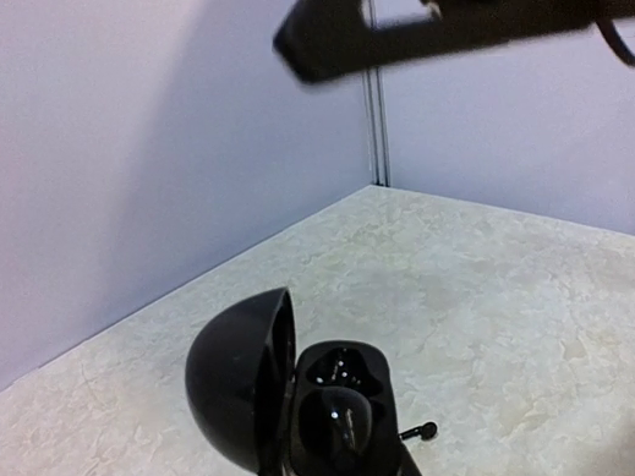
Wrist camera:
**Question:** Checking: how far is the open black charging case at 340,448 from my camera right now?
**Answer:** Roughly 0.061 m

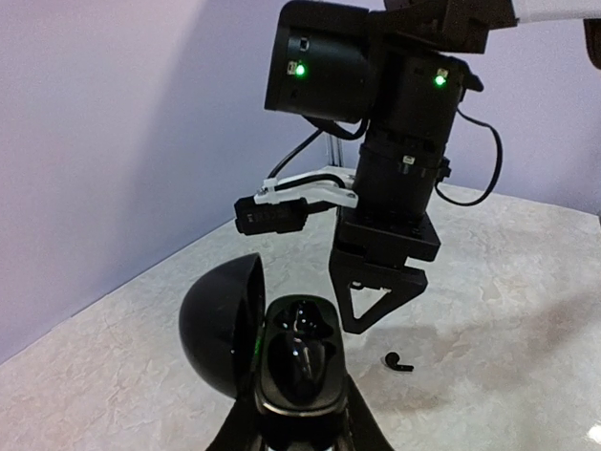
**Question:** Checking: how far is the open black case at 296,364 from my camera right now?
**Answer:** Roughly 0.064 m

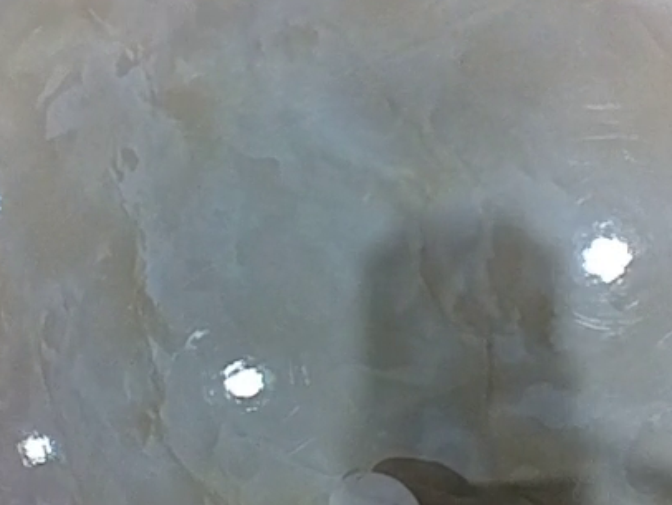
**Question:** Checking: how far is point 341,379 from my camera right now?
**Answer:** Roughly 0.110 m

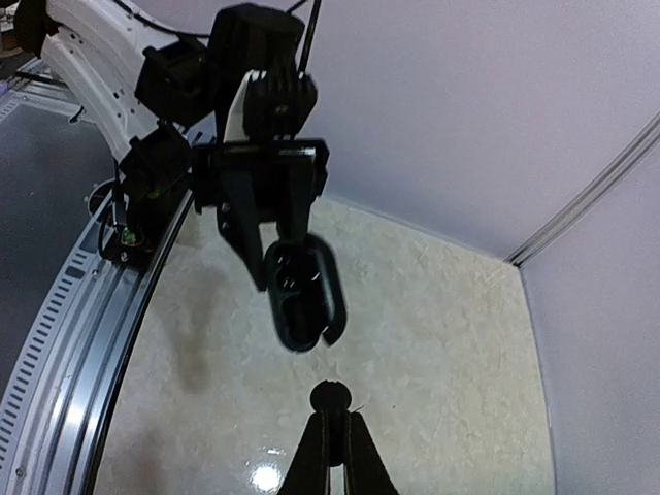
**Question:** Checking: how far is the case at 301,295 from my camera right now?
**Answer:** Roughly 0.196 m

